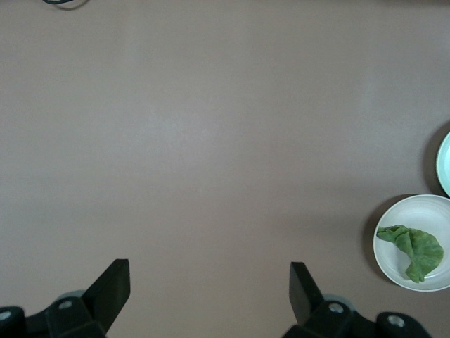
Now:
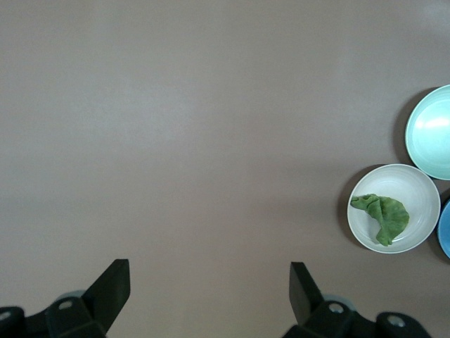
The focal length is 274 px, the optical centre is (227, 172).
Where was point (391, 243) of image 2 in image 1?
[423, 280]
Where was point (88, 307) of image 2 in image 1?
on the gripper
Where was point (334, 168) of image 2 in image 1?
[358, 197]
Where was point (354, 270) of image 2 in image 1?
[382, 306]
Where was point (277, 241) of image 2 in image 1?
hidden
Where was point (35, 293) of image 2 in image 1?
hidden
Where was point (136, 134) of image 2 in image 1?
[159, 158]
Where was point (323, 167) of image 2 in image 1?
[347, 195]
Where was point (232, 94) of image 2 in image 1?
[253, 121]
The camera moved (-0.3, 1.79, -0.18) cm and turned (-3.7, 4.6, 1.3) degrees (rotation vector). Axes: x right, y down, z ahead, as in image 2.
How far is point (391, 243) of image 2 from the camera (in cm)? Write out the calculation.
In image 1: (423, 280)
Lens distortion: small
Corrected for the turn = (423, 280) rotated by (3.7, -4.6, -1.3) degrees = (390, 251)
Disparity in y = 251 - 243 = 8 px, too small to triangulate
Estimated depth ≈ 58.6 cm
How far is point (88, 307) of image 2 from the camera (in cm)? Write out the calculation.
In image 1: it moves with the camera, so can't triangulate
Estimated depth ≈ 11.4 cm
